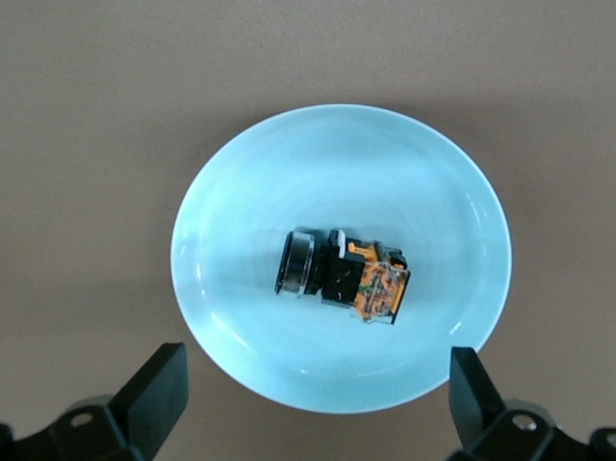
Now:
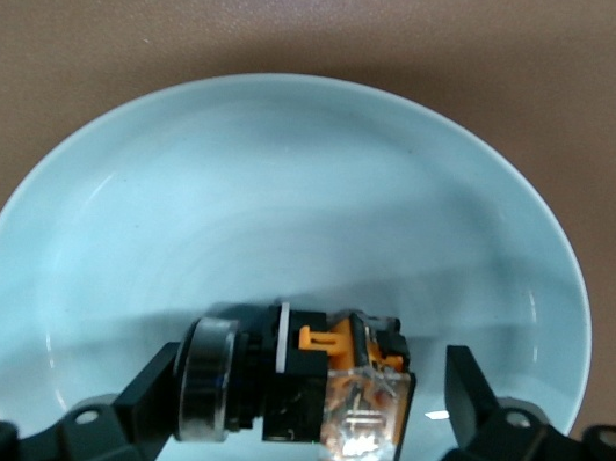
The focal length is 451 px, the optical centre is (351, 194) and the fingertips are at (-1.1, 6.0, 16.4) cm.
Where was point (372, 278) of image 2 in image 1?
[390, 223]
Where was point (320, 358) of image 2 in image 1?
[360, 257]
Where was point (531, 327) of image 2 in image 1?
[481, 257]
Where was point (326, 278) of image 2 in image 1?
[364, 219]
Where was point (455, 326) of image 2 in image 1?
[436, 254]
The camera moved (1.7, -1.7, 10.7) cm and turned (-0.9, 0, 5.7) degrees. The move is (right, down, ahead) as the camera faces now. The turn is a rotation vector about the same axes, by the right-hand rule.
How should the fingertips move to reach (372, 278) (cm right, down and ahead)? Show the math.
In image 1: (390, 223)
Lens distortion: small
Without the rotation = (390, 223) rotated by (0.9, 0, -5.7) degrees = (392, 212)
Shift in y = 212 − 278 = -66 px
Pixels from centre = 212 − 194 = 18 px
Depth = (focal length × move down − pixels from centre × move ahead) / shift = (451 × (-1.7) − 18 × 10.7) / (-66) = (-766.7 − 192.6) / (-66) = -959.3 / (-66) = 14.5 cm
Right of the camera = (x − centre x) × depth / focal length = (372 − 351) × 14.5 / 451 = 0.7 cm
Down from the camera = (y − centre y) × depth / focal length = (278 − 194) × 14.5 / 451 = 2.7 cm
From the fingertips = (right, down, depth) − fingertips = (0.7, 2.7, 14.5) − (-1.1, 6.0, 16.4) = (1.8, -3.3, -1.9) cm
Would closing now pinch that exact spot? no
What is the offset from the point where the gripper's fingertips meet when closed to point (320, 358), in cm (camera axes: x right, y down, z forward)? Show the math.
In image 1: (360, 257)
Lens distortion: small
Without the rotation = (360, 257) rotated by (0.9, 0, -5.7) degrees = (366, 249)
Shift in y = 249 − 358 = -109 px
Pixels from centre = 249 − 194 = 55 px
Depth = (focal length × move down − pixels from centre × move ahead) / shift = (451 × (-1.7) − 55 × 10.7) / (-109) = (-766.7 − 588.5) / (-109) = -1355.2 / (-109) = 12.4 cm
Right of the camera = (x − centre x) × depth / focal length = (320 − 351) × 12.4 / 451 = -0.9 cm
Down from the camera = (y − centre y) × depth / focal length = (358 − 194) × 12.4 / 451 = 4.5 cm
From the fingertips = (right, down, depth) − fingertips = (-0.9, 4.5, 12.4) − (-1.1, 6.0, 16.4) = (0.2, -1.5, -4.0) cm
Would closing now pinch that exact spot? no
